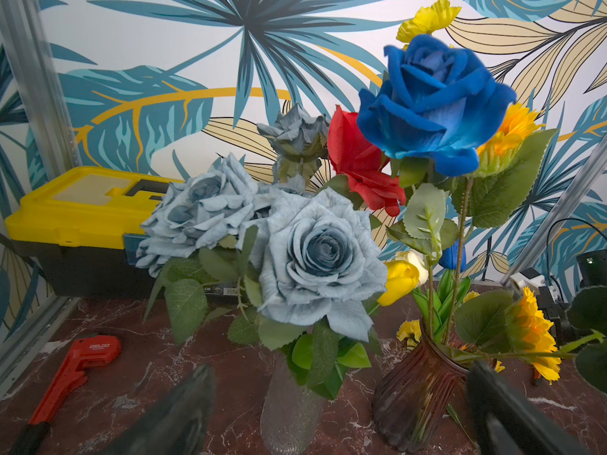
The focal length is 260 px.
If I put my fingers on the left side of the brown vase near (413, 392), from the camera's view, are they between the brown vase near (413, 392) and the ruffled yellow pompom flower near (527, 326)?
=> no
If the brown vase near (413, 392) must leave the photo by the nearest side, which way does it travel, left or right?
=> right
